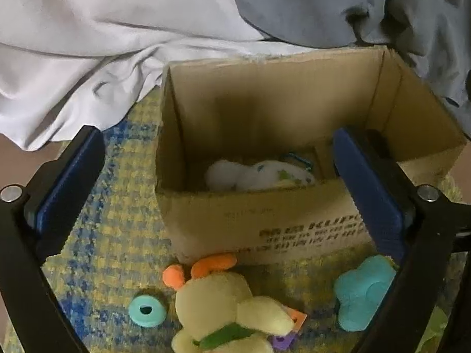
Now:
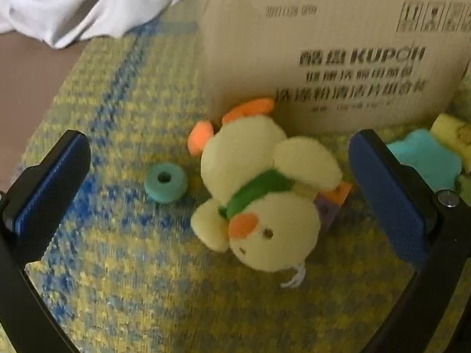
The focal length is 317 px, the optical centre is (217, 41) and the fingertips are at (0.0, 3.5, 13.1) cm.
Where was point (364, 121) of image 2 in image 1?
[324, 249]
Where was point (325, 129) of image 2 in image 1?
[287, 258]
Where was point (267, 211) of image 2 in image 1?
out of view
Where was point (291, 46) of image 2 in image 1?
[250, 229]
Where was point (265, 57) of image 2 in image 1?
[226, 236]
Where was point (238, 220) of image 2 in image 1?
out of view
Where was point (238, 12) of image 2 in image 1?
[197, 217]
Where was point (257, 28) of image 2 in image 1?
[216, 224]
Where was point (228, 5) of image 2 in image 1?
[187, 213]
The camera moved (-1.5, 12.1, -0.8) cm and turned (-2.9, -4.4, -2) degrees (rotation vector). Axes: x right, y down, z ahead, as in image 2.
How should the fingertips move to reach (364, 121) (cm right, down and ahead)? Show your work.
Match in image 1: (324, 249)
Lens distortion: too large to triangulate
Estimated depth ≈ 25.2 cm
Right of the camera ≈ 12.9 cm
Down from the camera ≈ 7.1 cm
Offset = (right, down, depth) - fingertips = (12.9, 7.1, 25.2) - (0.0, 3.5, 13.1) = (12.9, 3.6, 12.1) cm
Would closing now pinch that exact spot? no
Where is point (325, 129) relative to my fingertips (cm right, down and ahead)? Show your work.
Match in image 1: (287, 258)
Lens distortion: too large to triangulate
Estimated depth ≈ 25.8 cm
Right of the camera ≈ 9.4 cm
Down from the camera ≈ 7.7 cm
Offset = (right, down, depth) - fingertips = (9.4, 7.7, 25.8) - (0.0, 3.5, 13.1) = (9.4, 4.2, 12.7) cm
Would closing now pinch that exact spot? no
